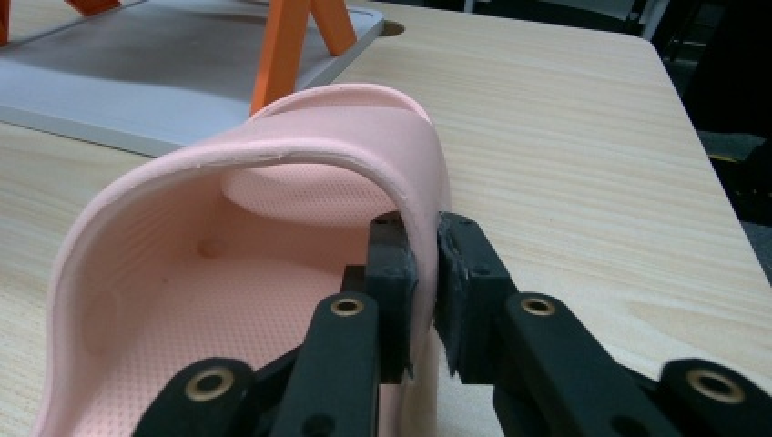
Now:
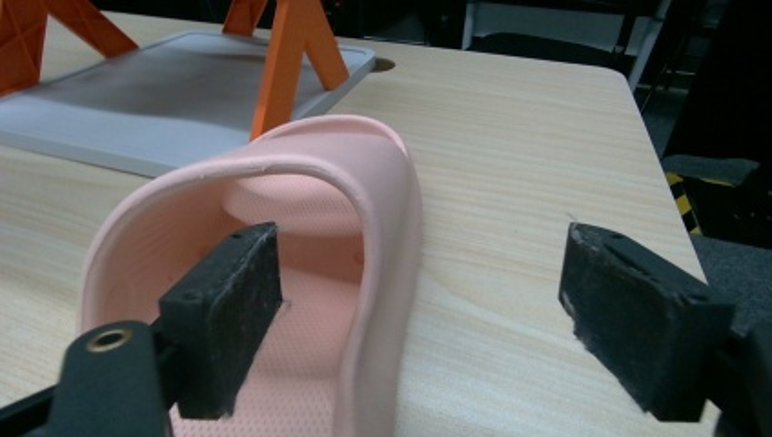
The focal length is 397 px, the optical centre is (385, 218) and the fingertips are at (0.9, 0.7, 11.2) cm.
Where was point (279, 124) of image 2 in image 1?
[284, 95]
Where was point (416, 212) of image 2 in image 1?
[447, 199]
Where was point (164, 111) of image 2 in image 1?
[152, 78]
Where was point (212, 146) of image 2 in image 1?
[207, 118]
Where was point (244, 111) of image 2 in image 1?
[242, 79]
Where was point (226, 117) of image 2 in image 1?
[222, 85]
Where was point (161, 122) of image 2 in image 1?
[148, 90]
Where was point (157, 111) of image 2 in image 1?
[143, 78]
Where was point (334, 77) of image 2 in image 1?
[341, 41]
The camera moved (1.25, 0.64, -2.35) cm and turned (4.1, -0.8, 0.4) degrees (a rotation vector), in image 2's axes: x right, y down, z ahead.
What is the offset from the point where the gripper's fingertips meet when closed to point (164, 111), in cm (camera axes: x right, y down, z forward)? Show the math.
Match in image 1: (152, 78)
Lens distortion: small
Without the rotation = (152, 78) rotated by (-4.1, 0.8, -0.4) degrees = (164, 112)
Shift in y = 112 - 111 = 1 px, too small to triangulate
Estimated depth ≈ 29.3 cm
Right of the camera = (x - centre x) · depth / focal length = (164 - 385) · 29.3 / 397 = -16.3 cm
Down from the camera = (y - centre y) · depth / focal length = (111 - 218) · 29.3 / 397 = -7.9 cm
From the fingertips = (right, down, depth) - fingertips = (-16.3, -7.9, 29.3) - (0.9, 0.7, 11.2) = (-17.2, -8.6, 18.1) cm
Would the fingertips close on that exact spot? no
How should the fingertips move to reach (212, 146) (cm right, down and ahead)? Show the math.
Match in image 1: (207, 118)
Lens distortion: small
Without the rotation = (207, 118) rotated by (-4.1, 0.8, -0.4) degrees = (216, 149)
Shift in x = 216 - 212 = 4 px, too small to triangulate
Estimated depth ≈ 25.0 cm
Right of the camera = (x - centre x) · depth / focal length = (212 - 385) · 25.0 / 397 = -10.9 cm
Down from the camera = (y - centre y) · depth / focal length = (146 - 218) · 25.0 / 397 = -4.5 cm
From the fingertips = (right, down, depth) - fingertips = (-10.9, -4.5, 25.0) - (0.9, 0.7, 11.2) = (-11.8, -5.2, 13.8) cm
Would the fingertips close on that exact spot? no
